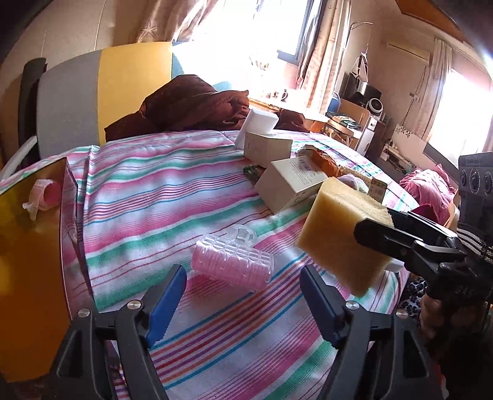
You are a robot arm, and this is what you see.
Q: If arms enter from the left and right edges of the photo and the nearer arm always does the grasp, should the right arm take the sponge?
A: yes
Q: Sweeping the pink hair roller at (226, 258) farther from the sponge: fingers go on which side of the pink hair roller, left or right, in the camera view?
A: right
